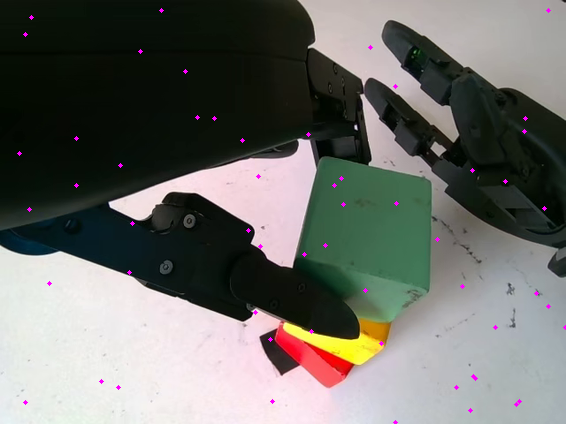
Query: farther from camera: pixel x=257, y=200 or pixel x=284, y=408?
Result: Pixel x=257, y=200
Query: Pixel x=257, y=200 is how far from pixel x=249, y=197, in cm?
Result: 0.7 centimeters
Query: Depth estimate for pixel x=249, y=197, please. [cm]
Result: 28.9 centimeters
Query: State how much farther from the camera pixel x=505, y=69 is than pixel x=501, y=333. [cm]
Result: 18.9 centimeters
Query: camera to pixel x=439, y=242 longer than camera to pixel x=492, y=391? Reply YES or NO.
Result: YES
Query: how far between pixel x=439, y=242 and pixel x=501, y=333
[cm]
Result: 8.1 centimeters
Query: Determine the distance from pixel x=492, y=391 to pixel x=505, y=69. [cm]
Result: 39.9 centimeters
